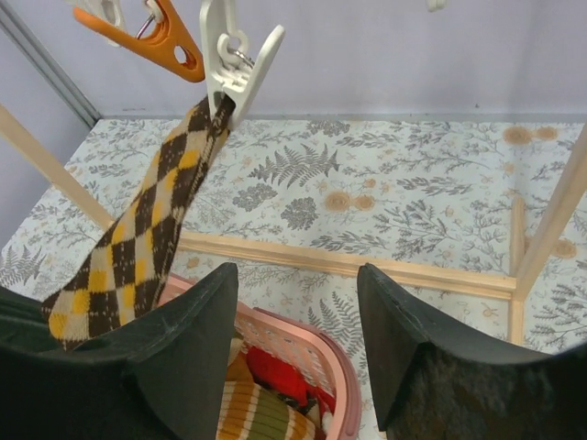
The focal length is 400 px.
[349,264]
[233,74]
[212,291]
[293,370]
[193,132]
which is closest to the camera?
[212,291]

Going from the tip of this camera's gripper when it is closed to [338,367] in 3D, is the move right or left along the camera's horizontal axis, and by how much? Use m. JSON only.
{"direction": "right", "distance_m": 0.032}

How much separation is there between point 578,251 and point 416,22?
37.4 centimetres

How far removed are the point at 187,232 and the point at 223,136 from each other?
46.7 centimetres

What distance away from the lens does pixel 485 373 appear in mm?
48

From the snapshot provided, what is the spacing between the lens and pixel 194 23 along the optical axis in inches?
26.01

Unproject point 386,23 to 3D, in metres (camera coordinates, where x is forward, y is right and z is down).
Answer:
(0.574, 0.135, -0.286)

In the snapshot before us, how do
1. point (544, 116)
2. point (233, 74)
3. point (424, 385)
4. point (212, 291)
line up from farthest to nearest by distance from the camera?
1. point (544, 116)
2. point (233, 74)
3. point (212, 291)
4. point (424, 385)

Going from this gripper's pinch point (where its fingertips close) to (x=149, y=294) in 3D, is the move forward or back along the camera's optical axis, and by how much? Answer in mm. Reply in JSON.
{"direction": "forward", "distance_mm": 27}

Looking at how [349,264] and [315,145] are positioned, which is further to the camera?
[315,145]

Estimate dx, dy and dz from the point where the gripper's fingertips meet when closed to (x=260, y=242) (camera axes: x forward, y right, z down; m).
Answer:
(0.396, -0.046, 0.011)

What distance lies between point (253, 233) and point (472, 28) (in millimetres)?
428

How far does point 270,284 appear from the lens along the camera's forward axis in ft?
1.801

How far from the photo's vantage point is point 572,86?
0.578 meters

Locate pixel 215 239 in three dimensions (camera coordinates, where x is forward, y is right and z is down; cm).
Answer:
(57.8, -11.2, 2.9)

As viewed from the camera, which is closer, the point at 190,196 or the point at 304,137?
the point at 190,196

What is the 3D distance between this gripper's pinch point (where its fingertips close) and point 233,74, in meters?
0.082

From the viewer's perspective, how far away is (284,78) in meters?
0.705

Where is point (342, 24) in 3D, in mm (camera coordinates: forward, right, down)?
(594, 74, -294)

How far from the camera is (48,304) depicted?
8.47 inches

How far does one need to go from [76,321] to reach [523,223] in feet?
1.668

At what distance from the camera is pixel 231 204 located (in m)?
0.652

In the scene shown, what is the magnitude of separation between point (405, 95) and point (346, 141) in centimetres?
12.7

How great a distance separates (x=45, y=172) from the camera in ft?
1.732

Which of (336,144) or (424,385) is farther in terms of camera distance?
(336,144)

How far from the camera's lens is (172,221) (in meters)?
0.168

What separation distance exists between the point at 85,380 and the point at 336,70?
679 mm
